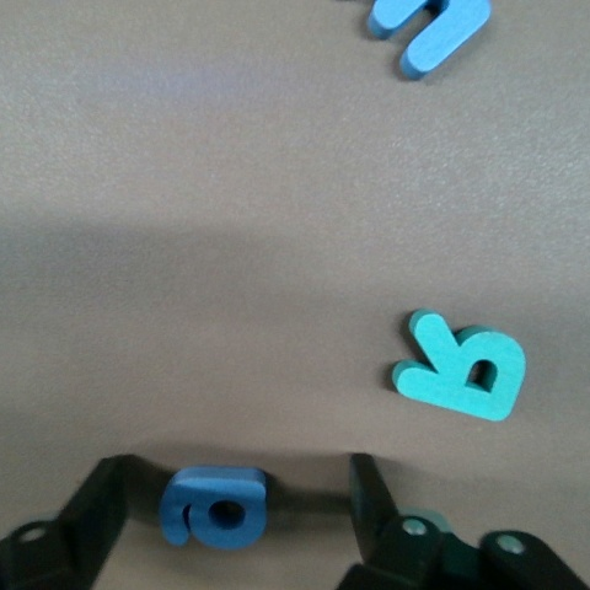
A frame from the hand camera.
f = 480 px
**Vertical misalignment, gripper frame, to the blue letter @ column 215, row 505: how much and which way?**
down by 5 millimetres

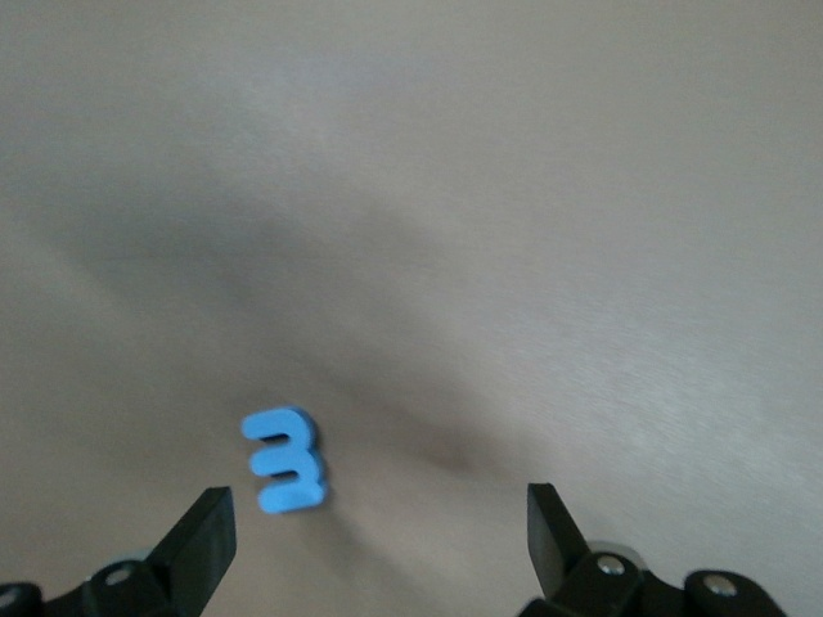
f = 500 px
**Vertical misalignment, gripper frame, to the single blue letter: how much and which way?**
up by 5 millimetres

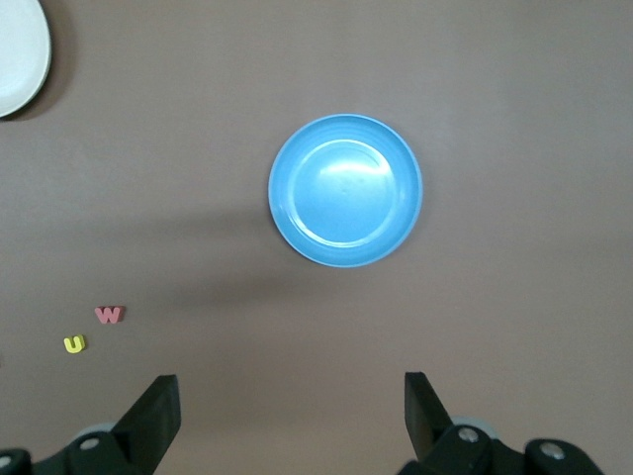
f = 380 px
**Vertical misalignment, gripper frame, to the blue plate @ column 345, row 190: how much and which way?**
up by 83 millimetres

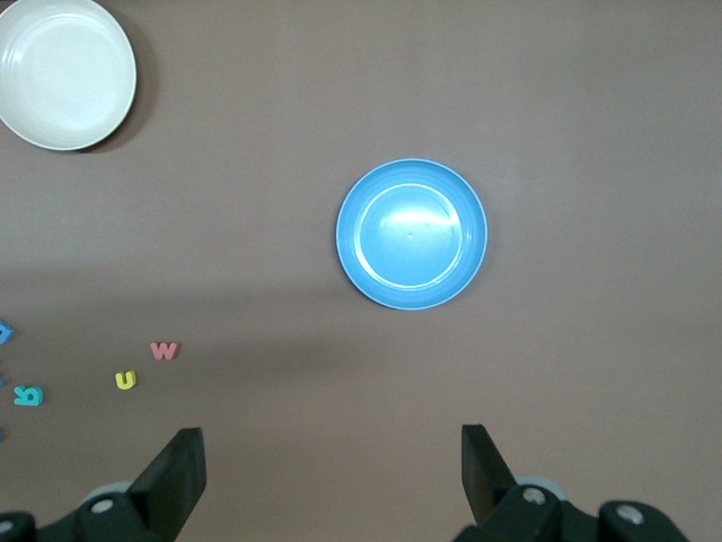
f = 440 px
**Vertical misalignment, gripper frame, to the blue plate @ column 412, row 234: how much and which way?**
up by 62 millimetres

